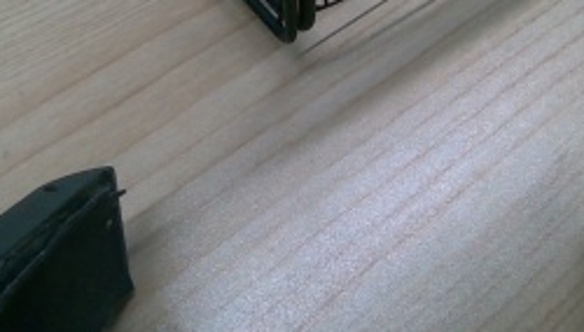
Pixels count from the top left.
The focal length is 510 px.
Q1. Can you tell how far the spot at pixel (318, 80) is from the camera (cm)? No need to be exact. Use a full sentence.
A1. The spot at pixel (318, 80) appears at a camera distance of 12 centimetres.

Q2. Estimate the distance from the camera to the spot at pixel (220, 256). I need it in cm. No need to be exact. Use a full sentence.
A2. The picture puts the spot at pixel (220, 256) at a depth of 10 centimetres.

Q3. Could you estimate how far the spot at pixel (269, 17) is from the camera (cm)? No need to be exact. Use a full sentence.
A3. The spot at pixel (269, 17) has a depth from the camera of 12 centimetres.

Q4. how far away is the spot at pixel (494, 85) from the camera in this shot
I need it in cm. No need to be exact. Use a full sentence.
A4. Relative to the camera, the spot at pixel (494, 85) sits at a depth of 11 centimetres.

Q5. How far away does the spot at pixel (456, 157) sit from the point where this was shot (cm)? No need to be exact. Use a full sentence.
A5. The distance from the camera to the spot at pixel (456, 157) comes out to 11 centimetres.

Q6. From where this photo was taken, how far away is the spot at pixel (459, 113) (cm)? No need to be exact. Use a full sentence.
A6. From the viewpoint of this photo, the spot at pixel (459, 113) is 11 centimetres away.

